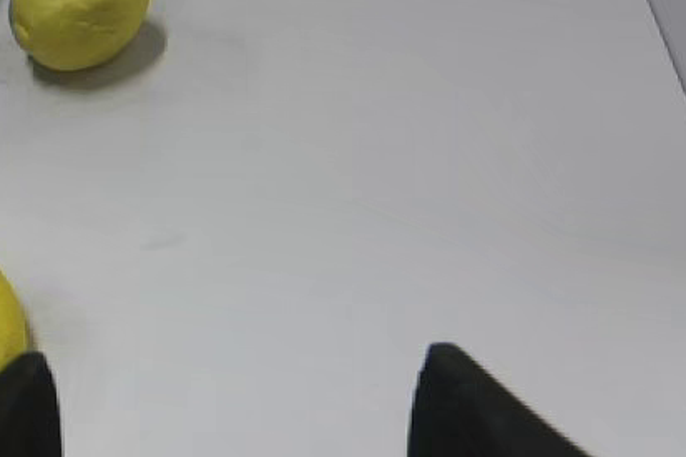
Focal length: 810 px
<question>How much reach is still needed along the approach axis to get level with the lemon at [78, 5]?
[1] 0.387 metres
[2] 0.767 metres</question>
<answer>1</answer>
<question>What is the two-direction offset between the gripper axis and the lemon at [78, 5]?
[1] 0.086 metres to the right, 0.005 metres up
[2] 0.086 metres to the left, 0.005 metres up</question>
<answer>2</answer>
